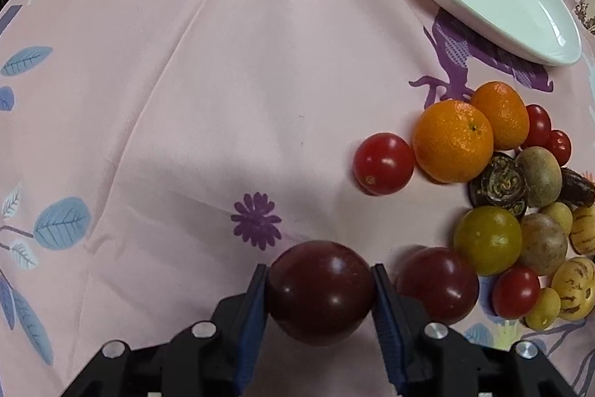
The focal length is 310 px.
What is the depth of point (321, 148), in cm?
16.4
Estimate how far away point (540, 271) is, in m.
0.147
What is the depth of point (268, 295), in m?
0.107
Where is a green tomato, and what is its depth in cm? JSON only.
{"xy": [488, 241], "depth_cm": 13.6}
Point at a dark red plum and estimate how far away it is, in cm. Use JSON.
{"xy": [323, 300], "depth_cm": 9.9}
